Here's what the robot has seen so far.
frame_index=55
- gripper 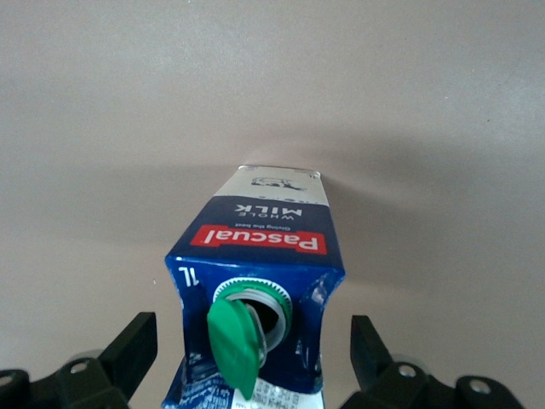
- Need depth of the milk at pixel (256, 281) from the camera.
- About 12.2 centimetres.
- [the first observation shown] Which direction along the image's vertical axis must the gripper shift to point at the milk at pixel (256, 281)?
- Up.
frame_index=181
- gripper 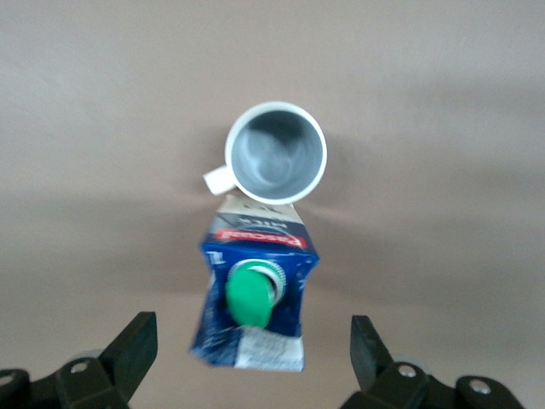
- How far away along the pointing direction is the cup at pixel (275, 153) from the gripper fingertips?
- About 20.7 centimetres.
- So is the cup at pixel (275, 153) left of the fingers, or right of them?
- Right.
